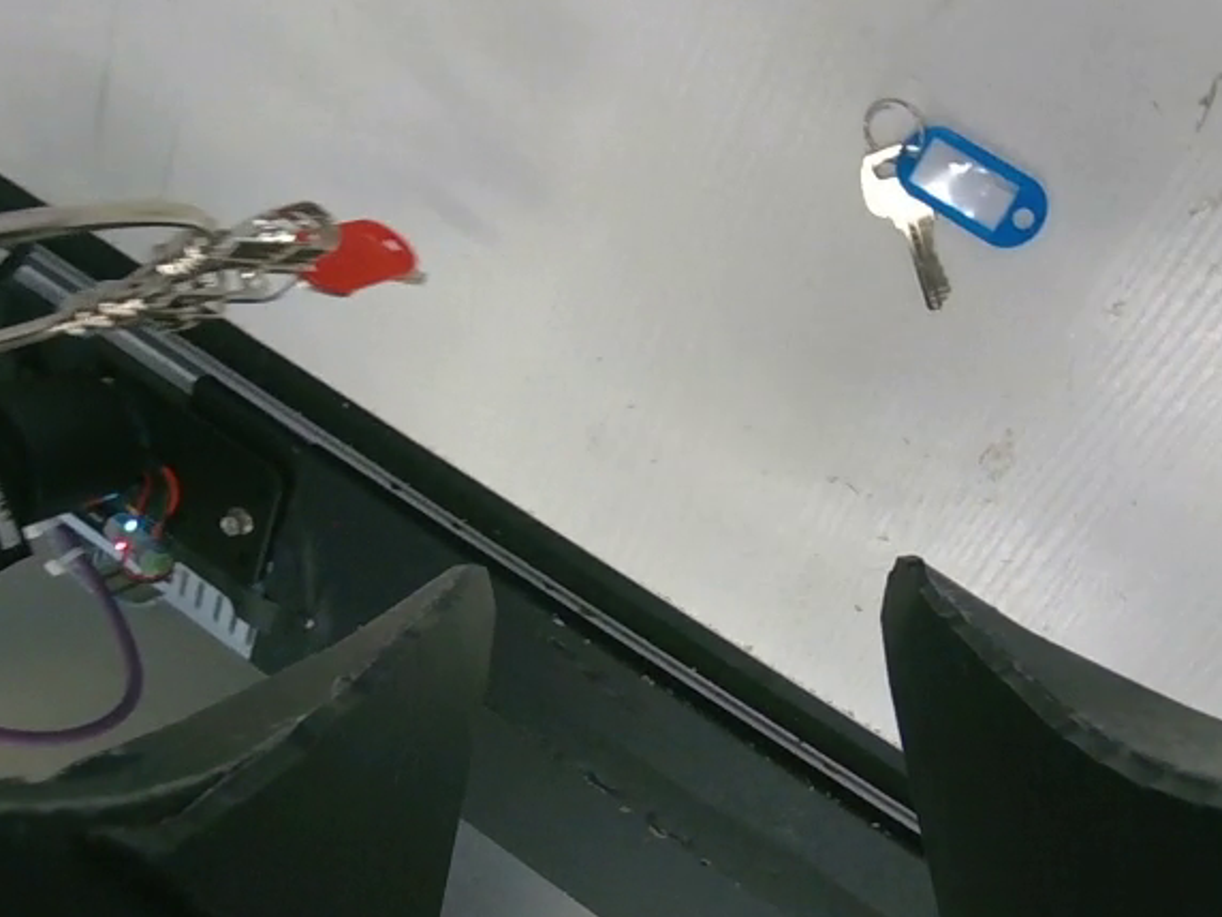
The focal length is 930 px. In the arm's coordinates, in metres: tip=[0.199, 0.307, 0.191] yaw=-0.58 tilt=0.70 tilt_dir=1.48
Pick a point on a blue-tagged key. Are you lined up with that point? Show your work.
Blue-tagged key: pixel (973, 187)
Where the gripper would land, going straight down: (882, 385)
Gap right in the picture: about 0.024 m
Gap up in the picture: about 0.064 m
Picture right, in the arm's axes = (cos(yaw), sin(yaw)) = (cos(-0.58), sin(-0.58)) = (0.836, -0.548)
Picture up, in the arm's axes = (-sin(yaw), cos(yaw)) = (0.548, 0.836)
Move = gap right * picture right + gap up * picture up = 0.024 * (0.836, -0.548) + 0.064 * (0.548, 0.836) = (0.055, 0.040) m
Target = tip + move = (0.199, 0.307) + (0.055, 0.040) = (0.254, 0.347) m
Distance to move = sqrt(0.055^2 + 0.040^2) = 0.068 m
Lined up (within 0.02 m)? 0.068 >= 0.02, so no
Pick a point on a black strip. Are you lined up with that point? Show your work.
Black strip: pixel (456, 492)
Where the gripper would land, going straight down: (882, 385)
Gap right in the picture: about -0.175 m
Gap up in the picture: about -0.057 m
Picture right, in the arm's axes = (cos(yaw), sin(yaw)) = (cos(-0.58), sin(-0.58)) = (0.836, -0.548)
Picture up, in the arm's axes = (-sin(yaw), cos(yaw)) = (0.548, 0.836)
Move = gap right * picture right + gap up * picture up = -0.175 * (0.836, -0.548) + (-0.057) * (0.548, 0.836) = (-0.178, 0.048) m
Target = tip + move = (0.199, 0.307) + (-0.178, 0.048) = (0.021, 0.355) m
Distance to move = sqrt((-0.178)^2 + 0.048^2) = 0.184 m
Lined up (within 0.02 m)? 0.184 >= 0.02, so no
